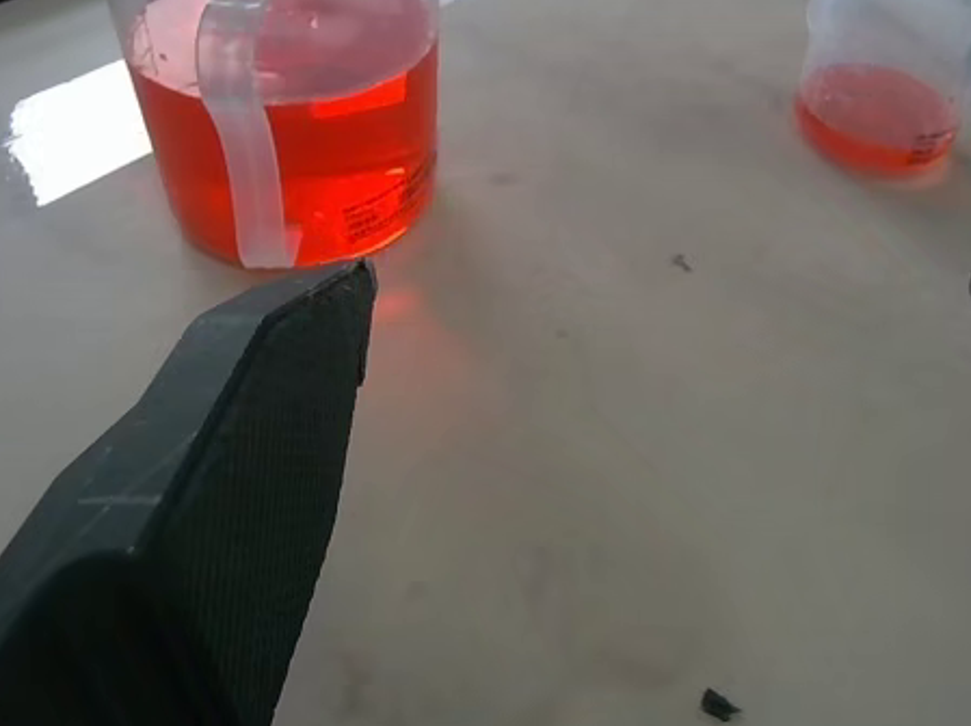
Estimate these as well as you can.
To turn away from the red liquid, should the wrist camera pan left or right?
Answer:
left
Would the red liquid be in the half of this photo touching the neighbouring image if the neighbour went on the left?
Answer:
no
